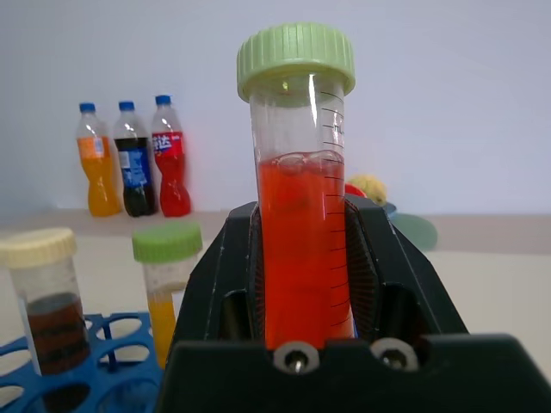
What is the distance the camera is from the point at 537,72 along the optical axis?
0.539 m

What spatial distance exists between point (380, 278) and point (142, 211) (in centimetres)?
75.1

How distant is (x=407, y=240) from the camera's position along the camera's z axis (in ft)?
0.248

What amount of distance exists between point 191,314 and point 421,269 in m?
0.046

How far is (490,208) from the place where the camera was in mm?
607

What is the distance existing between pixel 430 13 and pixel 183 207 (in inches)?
23.03

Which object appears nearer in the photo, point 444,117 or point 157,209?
point 444,117

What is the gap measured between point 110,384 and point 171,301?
2.28 inches

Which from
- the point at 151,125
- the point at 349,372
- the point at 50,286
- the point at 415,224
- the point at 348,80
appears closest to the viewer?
the point at 349,372

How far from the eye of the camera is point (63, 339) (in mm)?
186

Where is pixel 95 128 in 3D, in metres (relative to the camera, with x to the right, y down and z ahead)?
(-0.387, -0.172, 0.744)

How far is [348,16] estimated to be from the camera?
590 mm

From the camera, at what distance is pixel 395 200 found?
2.120 ft

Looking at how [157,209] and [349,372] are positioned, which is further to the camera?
[157,209]

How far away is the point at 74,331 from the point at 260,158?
0.168 m

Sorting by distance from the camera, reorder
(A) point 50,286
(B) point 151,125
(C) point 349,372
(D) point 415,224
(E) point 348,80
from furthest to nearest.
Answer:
(B) point 151,125 > (D) point 415,224 > (A) point 50,286 > (E) point 348,80 > (C) point 349,372

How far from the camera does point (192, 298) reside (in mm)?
66

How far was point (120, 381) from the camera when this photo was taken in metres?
0.183

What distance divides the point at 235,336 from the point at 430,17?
0.654 meters

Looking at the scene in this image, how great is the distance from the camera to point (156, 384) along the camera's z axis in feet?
0.603

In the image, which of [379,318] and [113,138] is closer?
[379,318]

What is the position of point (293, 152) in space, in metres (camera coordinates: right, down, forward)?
(0.005, -0.014, 0.088)

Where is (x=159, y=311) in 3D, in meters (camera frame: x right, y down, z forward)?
(-0.059, 0.055, 0.179)
